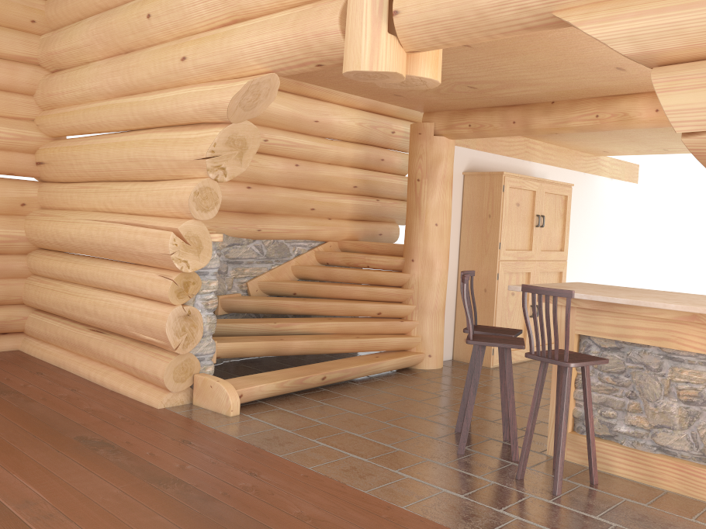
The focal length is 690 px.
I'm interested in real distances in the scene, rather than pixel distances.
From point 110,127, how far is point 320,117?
2624mm

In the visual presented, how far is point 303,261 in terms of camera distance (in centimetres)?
863

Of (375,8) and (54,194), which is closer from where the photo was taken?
(375,8)

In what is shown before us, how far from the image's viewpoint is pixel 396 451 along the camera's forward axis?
202 inches

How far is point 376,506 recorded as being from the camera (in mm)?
4087

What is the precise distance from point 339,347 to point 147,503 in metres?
3.62

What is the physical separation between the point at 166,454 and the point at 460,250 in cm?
503

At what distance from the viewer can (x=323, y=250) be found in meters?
8.86

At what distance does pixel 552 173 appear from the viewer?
1043cm

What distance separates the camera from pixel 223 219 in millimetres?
7674

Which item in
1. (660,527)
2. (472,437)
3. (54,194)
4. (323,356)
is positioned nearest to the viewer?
(660,527)

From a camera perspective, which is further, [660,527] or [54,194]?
[54,194]

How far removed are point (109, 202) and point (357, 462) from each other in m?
3.69

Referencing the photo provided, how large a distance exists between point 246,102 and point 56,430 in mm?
2857

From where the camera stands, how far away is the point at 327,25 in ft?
14.7

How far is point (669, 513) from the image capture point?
167 inches

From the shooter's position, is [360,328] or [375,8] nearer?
[375,8]

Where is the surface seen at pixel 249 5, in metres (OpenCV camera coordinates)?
(-0.78, -1.96, 5.17)

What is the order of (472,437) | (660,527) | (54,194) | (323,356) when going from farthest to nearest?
(323,356) > (54,194) > (472,437) > (660,527)

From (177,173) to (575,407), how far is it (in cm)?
381

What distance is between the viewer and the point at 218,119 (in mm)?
5536

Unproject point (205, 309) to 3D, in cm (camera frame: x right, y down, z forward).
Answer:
(-133, 41, 618)

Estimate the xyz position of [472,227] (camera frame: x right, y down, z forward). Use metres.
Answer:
(1.50, -0.46, 8.66)
